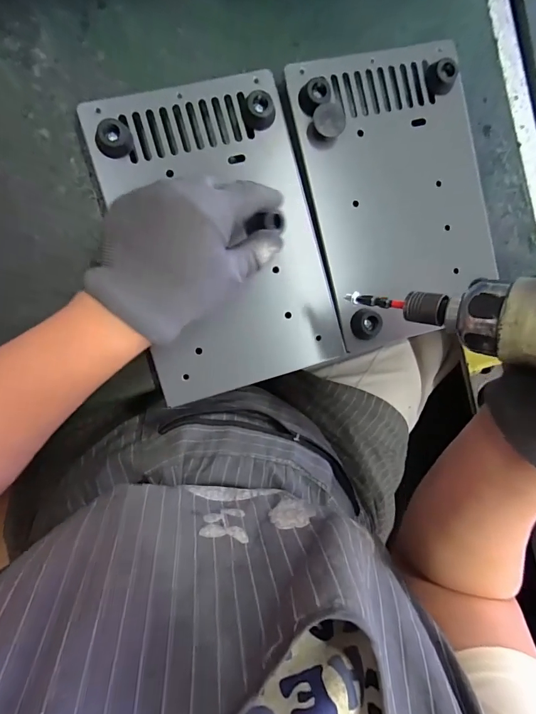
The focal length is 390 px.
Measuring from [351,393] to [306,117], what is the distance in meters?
0.31

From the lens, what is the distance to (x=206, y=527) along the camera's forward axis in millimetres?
247

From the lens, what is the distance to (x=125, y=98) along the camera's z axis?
284 mm

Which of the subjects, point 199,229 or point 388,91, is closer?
point 199,229

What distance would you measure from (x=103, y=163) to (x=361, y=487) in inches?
15.78

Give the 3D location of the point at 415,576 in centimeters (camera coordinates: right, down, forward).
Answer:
(11.7, 17.5, 30.9)

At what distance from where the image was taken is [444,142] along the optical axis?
32.1cm

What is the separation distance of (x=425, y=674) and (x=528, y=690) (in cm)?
6.4

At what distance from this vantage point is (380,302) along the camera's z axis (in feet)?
0.81

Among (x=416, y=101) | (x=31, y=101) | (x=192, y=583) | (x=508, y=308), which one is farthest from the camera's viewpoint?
(x=416, y=101)

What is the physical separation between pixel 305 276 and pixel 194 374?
0.384 feet

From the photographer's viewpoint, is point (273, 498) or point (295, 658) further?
point (273, 498)

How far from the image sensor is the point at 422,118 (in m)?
0.32

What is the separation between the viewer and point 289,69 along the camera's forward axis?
0.989 feet

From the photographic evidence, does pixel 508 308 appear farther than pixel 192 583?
No

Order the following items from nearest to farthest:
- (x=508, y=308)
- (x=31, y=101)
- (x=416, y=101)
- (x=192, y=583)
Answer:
(x=508, y=308), (x=192, y=583), (x=31, y=101), (x=416, y=101)

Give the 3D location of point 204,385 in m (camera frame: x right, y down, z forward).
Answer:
(-0.050, 0.022, 0.305)

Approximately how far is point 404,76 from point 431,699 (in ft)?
1.36

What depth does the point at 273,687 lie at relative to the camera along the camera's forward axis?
17.5 cm

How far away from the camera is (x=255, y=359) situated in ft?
1.03

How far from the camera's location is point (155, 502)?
249 millimetres

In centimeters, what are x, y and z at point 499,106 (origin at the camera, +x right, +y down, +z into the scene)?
(20.8, -22.6, 35.0)

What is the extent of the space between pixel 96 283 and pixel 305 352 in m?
0.16
